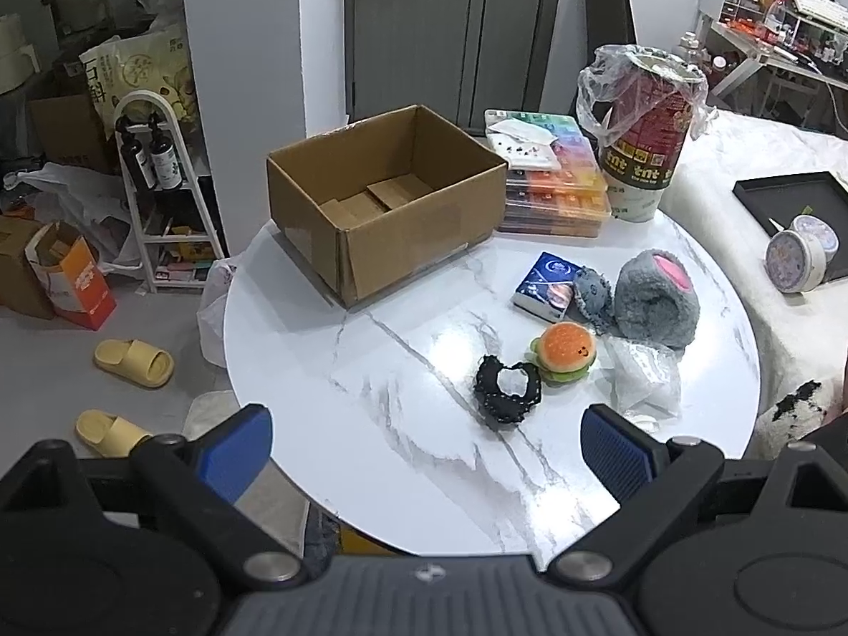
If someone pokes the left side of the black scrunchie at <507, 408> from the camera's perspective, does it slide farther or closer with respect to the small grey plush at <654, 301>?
Closer
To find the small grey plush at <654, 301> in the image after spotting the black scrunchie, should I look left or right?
Right
